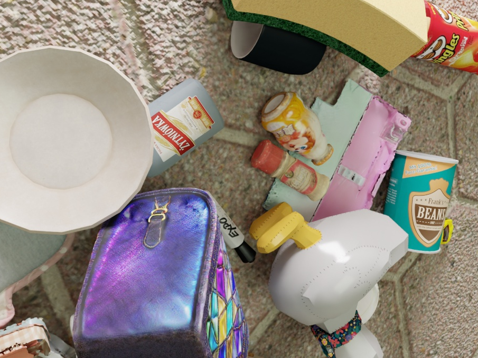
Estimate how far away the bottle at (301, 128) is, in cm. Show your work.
Edge pixels: (269, 99), (326, 161)
True size ≈ 11.3 cm
Size in pixels = √((326 − 269)² + (161 − 99)²) = 84 px
Focal length ≈ 480 px
Depth = focal length × true size / size in pixels = 480 × 11.3 / 84 = 64.6 cm
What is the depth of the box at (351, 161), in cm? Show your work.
Edge pixels: (370, 93), (306, 221)
True size ≈ 21.0 cm
Size in pixels = √((370 − 306)² + (221 − 93)²) = 143 px
Depth = focal length × true size / size in pixels = 480 × 21.0 / 143 = 70.5 cm
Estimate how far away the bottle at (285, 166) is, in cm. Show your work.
Edge pixels: (254, 150), (326, 191)
True size ≈ 11.2 cm
Size in pixels = √((326 − 254)² + (191 − 150)²) = 83 px
Depth = focal length × true size / size in pixels = 480 × 11.2 / 83 = 64.8 cm
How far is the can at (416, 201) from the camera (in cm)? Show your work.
Edge pixels: (421, 153), (421, 252)
True size ≈ 15.8 cm
Size in pixels = 252 − 153 = 99 px
Depth = focal length × true size / size in pixels = 480 × 15.8 / 99 = 76.6 cm
